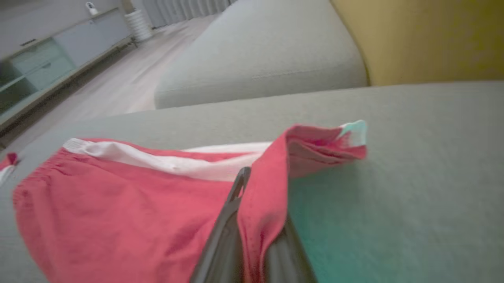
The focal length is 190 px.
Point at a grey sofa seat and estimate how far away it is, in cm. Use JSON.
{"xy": [275, 49], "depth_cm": 46.4}
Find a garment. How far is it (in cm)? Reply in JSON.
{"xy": [119, 201], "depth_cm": 16.4}
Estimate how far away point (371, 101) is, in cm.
23.3
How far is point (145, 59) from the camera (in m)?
2.065
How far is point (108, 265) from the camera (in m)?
0.127
